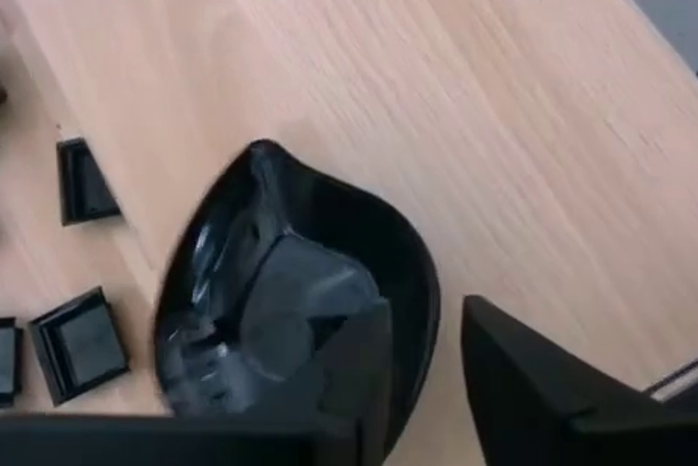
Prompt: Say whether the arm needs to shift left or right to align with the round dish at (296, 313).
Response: left

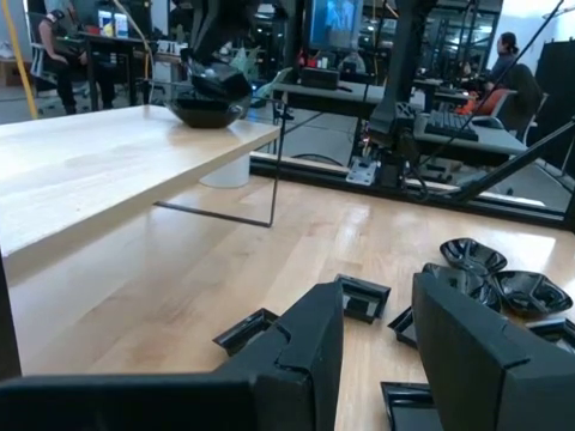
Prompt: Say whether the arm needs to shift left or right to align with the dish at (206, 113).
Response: left

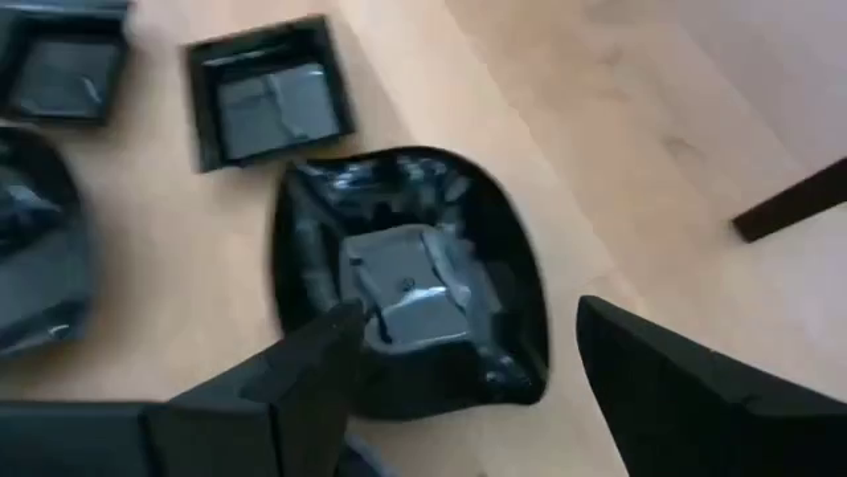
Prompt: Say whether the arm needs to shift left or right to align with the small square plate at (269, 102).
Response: left

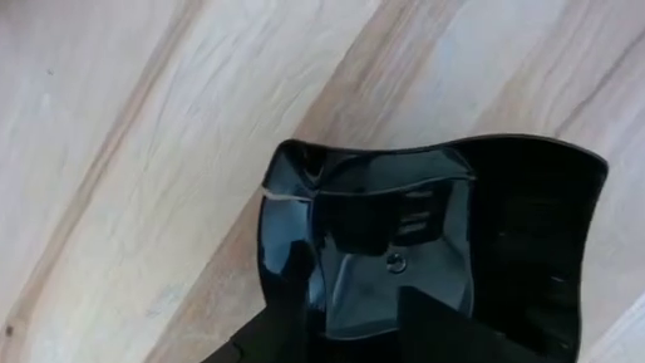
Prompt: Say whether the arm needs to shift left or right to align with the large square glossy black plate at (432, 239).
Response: right

